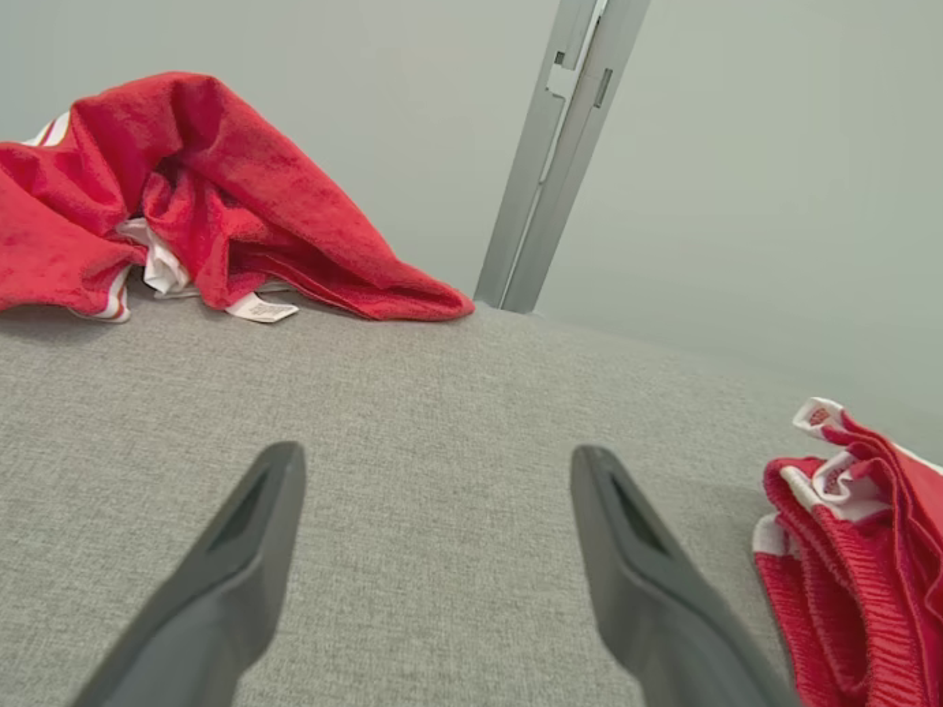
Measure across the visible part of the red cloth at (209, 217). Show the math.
True size ≈ 10.7 cm
Endpoints: (209, 78), (209, 305)
Size in the image = 305 - 78 = 227 px
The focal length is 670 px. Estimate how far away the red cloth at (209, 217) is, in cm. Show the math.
Depth = focal length * true size / size in the image = 670 * 10.7 / 227 = 31.6 cm
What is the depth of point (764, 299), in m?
0.75
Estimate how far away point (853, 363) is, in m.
0.79
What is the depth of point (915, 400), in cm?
81.8
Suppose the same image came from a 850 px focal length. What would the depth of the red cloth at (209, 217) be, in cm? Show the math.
Depth = focal length * true size / size in the image = 850 * 10.7 / 227 = 40.1 cm
